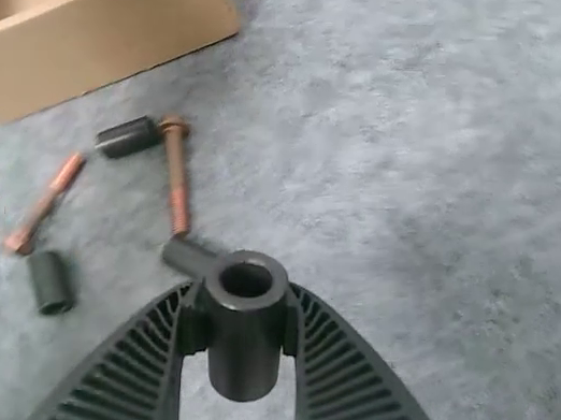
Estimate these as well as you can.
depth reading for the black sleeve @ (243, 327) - 113 mm.
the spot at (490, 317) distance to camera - 217 mm.
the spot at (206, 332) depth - 121 mm.
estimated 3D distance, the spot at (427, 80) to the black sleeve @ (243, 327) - 207 mm.
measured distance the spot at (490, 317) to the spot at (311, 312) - 131 mm.
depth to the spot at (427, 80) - 272 mm.
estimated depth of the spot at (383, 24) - 294 mm.
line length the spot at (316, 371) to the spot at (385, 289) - 140 mm.
